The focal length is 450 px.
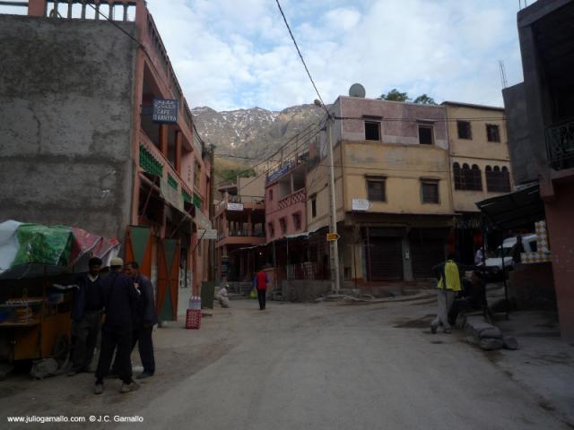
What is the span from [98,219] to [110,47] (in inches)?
164

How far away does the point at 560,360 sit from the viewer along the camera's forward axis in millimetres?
7129

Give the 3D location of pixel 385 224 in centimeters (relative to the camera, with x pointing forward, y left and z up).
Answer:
(2464, -532, -51)

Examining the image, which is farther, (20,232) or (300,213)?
(300,213)

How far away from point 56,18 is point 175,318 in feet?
26.1

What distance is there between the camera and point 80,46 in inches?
419

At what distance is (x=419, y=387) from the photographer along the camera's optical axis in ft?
18.9

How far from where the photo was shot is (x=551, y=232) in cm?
923

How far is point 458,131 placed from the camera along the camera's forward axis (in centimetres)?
2692

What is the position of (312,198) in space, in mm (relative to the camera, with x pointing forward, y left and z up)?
(30500, -1715, 1113)

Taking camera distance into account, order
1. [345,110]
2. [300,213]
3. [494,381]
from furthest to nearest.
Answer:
[300,213] → [345,110] → [494,381]

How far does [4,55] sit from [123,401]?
8.86 metres

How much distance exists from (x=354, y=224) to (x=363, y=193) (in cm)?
187

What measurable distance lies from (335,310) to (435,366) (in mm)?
10173

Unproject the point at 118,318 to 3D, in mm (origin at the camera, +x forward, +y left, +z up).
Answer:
(6027, 2229, -1373)

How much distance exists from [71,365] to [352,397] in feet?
14.7

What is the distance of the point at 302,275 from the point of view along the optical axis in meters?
27.5

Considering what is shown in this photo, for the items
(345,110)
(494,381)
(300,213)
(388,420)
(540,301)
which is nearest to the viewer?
(388,420)

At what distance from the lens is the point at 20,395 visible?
590 cm

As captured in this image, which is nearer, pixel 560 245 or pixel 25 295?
pixel 25 295

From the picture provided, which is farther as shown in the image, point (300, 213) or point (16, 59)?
point (300, 213)

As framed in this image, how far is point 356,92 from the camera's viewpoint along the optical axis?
27266 mm

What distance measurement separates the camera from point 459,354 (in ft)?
26.0
